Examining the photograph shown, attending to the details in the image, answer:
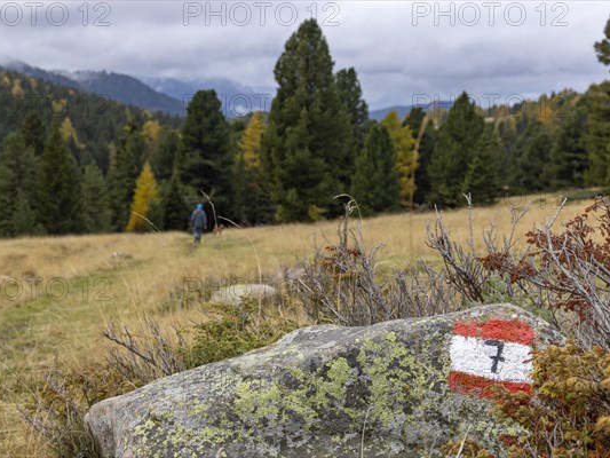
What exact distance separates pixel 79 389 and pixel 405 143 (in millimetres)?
39893

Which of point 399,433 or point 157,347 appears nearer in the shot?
point 399,433

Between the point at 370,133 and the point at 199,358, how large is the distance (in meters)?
31.5

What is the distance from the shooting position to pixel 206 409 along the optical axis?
200cm

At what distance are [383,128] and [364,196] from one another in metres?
5.27

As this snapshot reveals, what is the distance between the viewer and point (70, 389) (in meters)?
3.41

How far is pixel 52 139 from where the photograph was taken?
38.6 metres

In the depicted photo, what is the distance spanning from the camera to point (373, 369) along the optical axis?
2045 millimetres

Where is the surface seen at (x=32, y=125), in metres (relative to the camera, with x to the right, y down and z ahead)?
(-26.59, -10.12, 49.82)

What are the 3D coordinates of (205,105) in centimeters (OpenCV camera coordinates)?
(-646, -798, 3329)

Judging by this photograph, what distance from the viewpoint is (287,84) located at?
2696 centimetres

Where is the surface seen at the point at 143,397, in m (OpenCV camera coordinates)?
(-0.69, 0.72, 2.18)

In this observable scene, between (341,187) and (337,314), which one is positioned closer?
(337,314)

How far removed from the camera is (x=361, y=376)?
6.71 ft

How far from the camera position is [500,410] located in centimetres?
152

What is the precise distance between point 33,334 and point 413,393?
6972mm

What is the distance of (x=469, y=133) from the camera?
35.9 m

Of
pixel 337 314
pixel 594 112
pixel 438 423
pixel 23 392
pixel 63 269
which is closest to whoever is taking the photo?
pixel 438 423

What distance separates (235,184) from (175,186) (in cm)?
426

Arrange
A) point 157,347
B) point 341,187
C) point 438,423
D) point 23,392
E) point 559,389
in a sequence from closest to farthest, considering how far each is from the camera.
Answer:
point 559,389, point 438,423, point 157,347, point 23,392, point 341,187

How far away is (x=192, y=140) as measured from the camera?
33491 millimetres

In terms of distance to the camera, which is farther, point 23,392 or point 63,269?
point 63,269

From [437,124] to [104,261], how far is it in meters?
41.4
